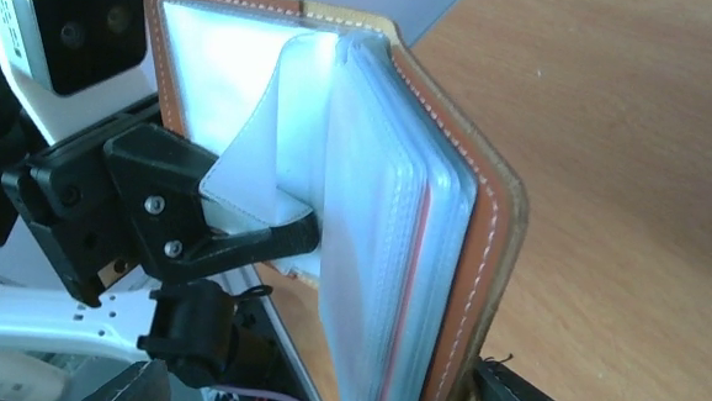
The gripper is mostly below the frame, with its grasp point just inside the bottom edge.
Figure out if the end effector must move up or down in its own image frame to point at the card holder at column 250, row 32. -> up
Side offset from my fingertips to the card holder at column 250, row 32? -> left 1.9 cm
